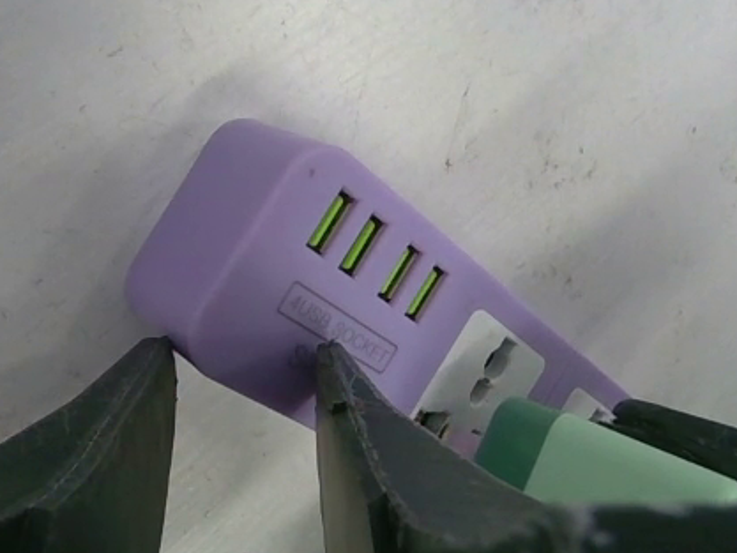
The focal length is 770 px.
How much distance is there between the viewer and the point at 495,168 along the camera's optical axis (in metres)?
0.210

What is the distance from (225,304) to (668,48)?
17.2cm

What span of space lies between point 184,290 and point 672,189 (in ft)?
0.610

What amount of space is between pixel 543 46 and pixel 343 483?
15.9 centimetres

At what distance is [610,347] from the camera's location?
0.886 feet

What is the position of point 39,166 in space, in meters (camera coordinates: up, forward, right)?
(0.020, 0.136, -0.061)

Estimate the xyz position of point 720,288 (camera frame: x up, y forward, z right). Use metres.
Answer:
(-0.004, 0.302, 0.129)

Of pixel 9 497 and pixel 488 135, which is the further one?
pixel 488 135

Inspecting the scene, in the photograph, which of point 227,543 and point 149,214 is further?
point 227,543

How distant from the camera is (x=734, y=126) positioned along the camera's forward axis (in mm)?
274

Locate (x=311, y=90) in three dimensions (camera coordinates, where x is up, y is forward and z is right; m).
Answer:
(0.041, 0.168, -0.013)

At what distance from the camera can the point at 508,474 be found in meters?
0.150

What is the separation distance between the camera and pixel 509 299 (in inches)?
7.07

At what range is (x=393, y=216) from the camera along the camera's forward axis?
5.93 inches

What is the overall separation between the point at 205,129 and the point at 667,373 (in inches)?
8.39

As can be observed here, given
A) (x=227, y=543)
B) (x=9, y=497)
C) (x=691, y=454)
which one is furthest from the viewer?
(x=227, y=543)

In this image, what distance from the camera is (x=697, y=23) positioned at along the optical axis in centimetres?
24.5

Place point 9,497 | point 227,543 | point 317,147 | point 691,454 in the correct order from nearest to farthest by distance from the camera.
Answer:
point 9,497 < point 317,147 < point 691,454 < point 227,543

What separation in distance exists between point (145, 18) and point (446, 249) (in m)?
0.076

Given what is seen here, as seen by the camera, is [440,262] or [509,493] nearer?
[509,493]

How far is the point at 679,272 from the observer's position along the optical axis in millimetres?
282

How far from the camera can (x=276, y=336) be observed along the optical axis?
0.143 meters

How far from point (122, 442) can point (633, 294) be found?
212 millimetres
